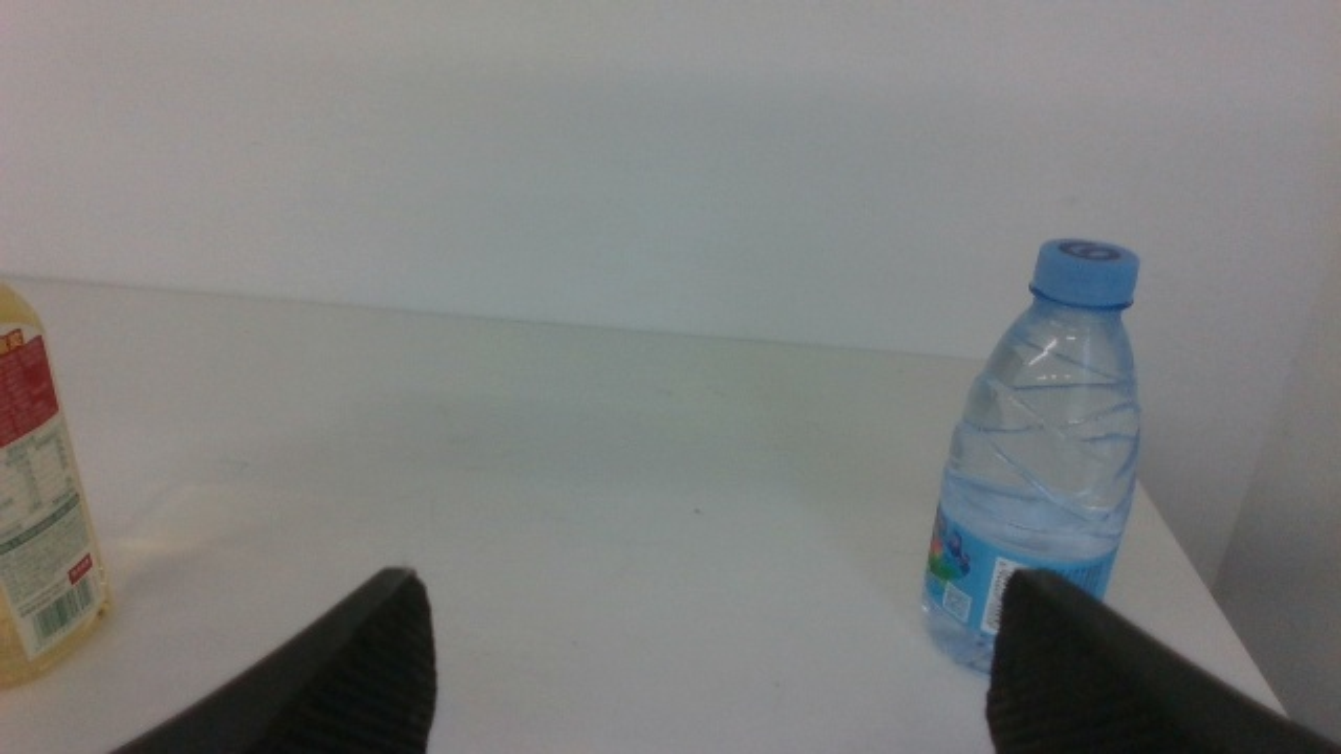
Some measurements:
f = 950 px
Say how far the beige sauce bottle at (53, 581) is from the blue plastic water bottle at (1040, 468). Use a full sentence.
The estimated distance from the blue plastic water bottle at (1040, 468) to the beige sauce bottle at (53, 581) is 0.345 m.
